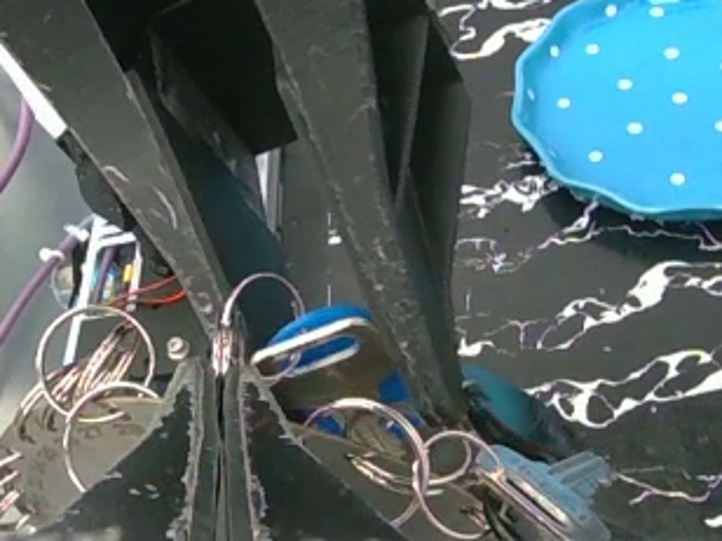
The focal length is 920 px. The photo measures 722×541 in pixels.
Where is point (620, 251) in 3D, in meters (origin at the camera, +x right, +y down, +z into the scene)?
(0.139, -0.010, 0.524)

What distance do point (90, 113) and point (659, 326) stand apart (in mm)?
393

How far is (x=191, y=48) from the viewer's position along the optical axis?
7.26 inches

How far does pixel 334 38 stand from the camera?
0.491 ft

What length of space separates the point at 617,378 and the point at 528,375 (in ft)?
0.141

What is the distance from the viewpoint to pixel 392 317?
158 mm

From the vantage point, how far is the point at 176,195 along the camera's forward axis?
0.160 m

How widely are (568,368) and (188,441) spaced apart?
406 millimetres

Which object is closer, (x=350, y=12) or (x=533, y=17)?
(x=350, y=12)

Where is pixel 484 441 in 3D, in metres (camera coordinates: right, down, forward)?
(0.022, 0.032, 0.177)

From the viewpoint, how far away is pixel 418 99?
0.581 feet

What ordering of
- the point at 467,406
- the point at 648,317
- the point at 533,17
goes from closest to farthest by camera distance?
the point at 467,406 < the point at 648,317 < the point at 533,17

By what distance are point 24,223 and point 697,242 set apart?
0.442m

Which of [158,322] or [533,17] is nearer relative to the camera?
[158,322]

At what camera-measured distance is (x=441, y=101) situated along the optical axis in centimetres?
19.5

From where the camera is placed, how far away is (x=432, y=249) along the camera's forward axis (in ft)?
0.587

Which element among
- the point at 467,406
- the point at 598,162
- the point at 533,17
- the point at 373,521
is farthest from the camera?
the point at 533,17

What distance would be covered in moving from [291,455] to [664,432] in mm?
394

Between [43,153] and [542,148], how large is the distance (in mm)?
376

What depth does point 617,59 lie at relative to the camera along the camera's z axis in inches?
23.35

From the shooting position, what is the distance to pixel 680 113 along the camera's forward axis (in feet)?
1.830

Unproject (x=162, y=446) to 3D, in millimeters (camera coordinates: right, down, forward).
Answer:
(-22, 20, 102)

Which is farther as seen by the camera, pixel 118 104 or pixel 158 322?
pixel 158 322
